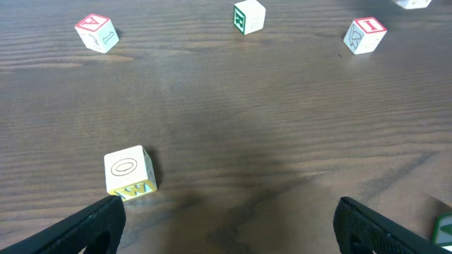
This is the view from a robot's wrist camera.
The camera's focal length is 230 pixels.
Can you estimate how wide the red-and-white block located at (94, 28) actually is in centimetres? 4.1 centimeters
